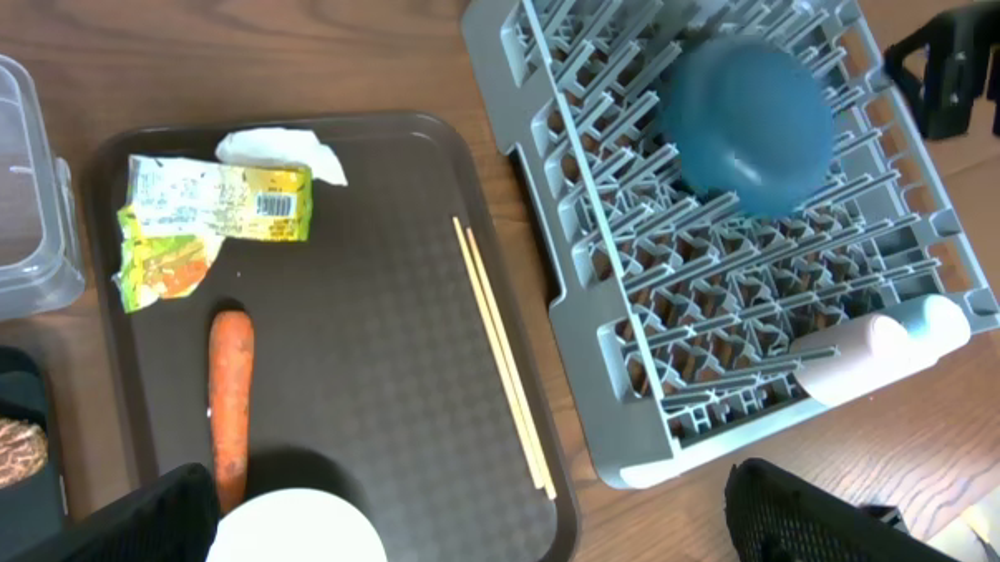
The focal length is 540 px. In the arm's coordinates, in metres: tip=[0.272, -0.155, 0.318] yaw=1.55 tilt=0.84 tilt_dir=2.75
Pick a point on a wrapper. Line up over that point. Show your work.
Wrapper: at (206, 224)
Going straight down, the gripper lands at: (298, 475)
Error right in the picture ≈ -0.083 m
Error up in the picture ≈ 0.167 m
Picture right, in the arm's axes = (cos(yaw), sin(yaw)) = (cos(1.55), sin(1.55)) = (0.021, 1.000)
Picture up, in the arm's axes = (-sin(yaw), cos(yaw)) = (-1.000, 0.021)
Move = error right · picture right + error up · picture up = -0.083 · (0.021, 1.000) + 0.167 · (-1.000, 0.021) = (-0.169, -0.079) m
Goal = tip + move = (0.272, -0.155) + (-0.169, -0.079) = (0.103, -0.234) m
Distance to move = √((-0.169)² + (-0.079)²) = 0.187 m
Lined up to begin with (within 0.02 m)? 0.187 ≥ 0.02, so no
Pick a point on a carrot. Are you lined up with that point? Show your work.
Carrot: at (229, 406)
Going straight down, the gripper lands at: (298, 475)
Error right in the picture ≈ -0.051 m
Error up in the picture ≈ 0.044 m
Picture right, in the arm's axes = (cos(yaw), sin(yaw)) = (cos(1.55), sin(1.55)) = (0.021, 1.000)
Picture up, in the arm's axes = (-sin(yaw), cos(yaw)) = (-1.000, 0.021)
Move = error right · picture right + error up · picture up = -0.051 · (0.021, 1.000) + 0.044 · (-1.000, 0.021) = (-0.045, -0.050) m
Goal = tip + move = (0.272, -0.155) + (-0.045, -0.050) = (0.227, -0.205) m
Distance to move = √((-0.045)² + (-0.050)²) = 0.067 m
Lined up (within 0.02 m)? 0.067 ≥ 0.02, so no
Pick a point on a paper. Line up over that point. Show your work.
Paper: at (279, 153)
Going straight down, the gripper lands at: (298, 475)
Error right in the picture ≈ -0.042 m
Error up in the picture ≈ 0.237 m
Picture right, in the arm's axes = (cos(yaw), sin(yaw)) = (cos(1.55), sin(1.55)) = (0.021, 1.000)
Picture up, in the arm's axes = (-sin(yaw), cos(yaw)) = (-1.000, 0.021)
Move = error right · picture right + error up · picture up = -0.042 · (0.021, 1.000) + 0.237 · (-1.000, 0.021) = (-0.238, -0.037) m
Goal = tip + move = (0.272, -0.155) + (-0.238, -0.037) = (0.034, -0.192) m
Distance to move = √((-0.238)² + (-0.037)²) = 0.241 m
Lined up to begin with (within 0.02 m)? 0.241 ≥ 0.02, so no
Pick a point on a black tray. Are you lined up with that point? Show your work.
Black tray: at (30, 398)
Going straight down, the gripper lands at: (298, 475)
Error right in the picture ≈ -0.168 m
Error up in the picture ≈ 0.044 m
Picture right, in the arm's axes = (cos(yaw), sin(yaw)) = (cos(1.55), sin(1.55)) = (0.021, 1.000)
Picture up, in the arm's axes = (-sin(yaw), cos(yaw)) = (-1.000, 0.021)
Move = error right · picture right + error up · picture up = -0.168 · (0.021, 1.000) + 0.044 · (-1.000, 0.021) = (-0.048, -0.167) m
Goal = tip + move = (0.272, -0.155) + (-0.048, -0.167) = (0.224, -0.322) m
Distance to move = √((-0.048)² + (-0.167)²) = 0.174 m
Lined up (within 0.02 m)? 0.174 ≥ 0.02, so no
